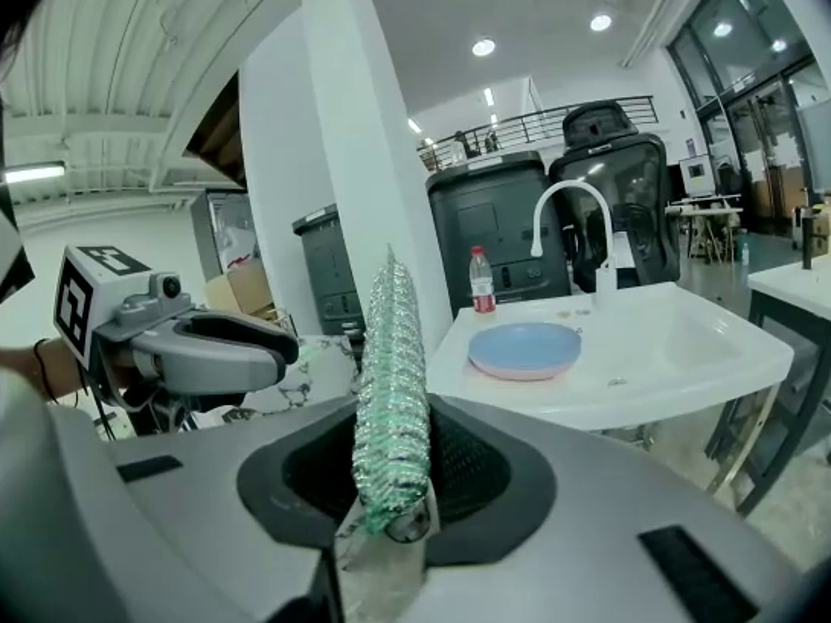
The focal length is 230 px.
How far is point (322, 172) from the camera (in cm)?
138.5
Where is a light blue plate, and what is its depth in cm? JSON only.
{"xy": [525, 346], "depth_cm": 50.7}
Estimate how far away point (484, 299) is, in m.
0.640
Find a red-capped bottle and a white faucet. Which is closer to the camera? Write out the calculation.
Red-capped bottle: at (481, 282), depth ≈ 63.6 cm
White faucet: at (607, 281), depth ≈ 48.9 cm
Comparison: 48.9 < 63.6
Closer to the camera: white faucet
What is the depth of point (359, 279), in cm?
69.6
